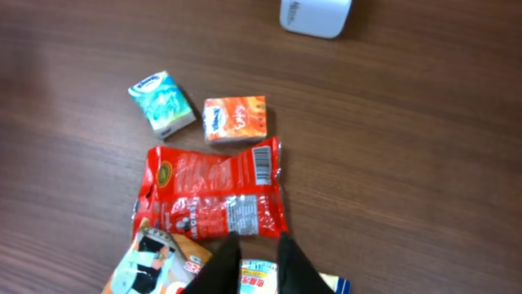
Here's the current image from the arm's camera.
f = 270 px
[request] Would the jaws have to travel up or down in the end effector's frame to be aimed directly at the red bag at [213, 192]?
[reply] down
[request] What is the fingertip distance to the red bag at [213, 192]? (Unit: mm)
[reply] about 189 mm
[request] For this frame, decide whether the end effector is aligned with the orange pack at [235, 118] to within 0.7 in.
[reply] no
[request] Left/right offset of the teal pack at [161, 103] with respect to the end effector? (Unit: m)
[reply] left: 0.118 m
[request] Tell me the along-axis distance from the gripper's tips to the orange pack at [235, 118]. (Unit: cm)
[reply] about 22.1 cm
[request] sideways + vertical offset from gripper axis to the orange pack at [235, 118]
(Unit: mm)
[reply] left: 28 mm; down: 28 mm
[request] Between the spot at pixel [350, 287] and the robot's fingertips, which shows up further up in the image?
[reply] the robot's fingertips
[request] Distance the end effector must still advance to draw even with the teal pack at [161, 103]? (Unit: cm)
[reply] about 23.7 cm
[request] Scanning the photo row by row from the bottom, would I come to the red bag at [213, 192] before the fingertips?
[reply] no
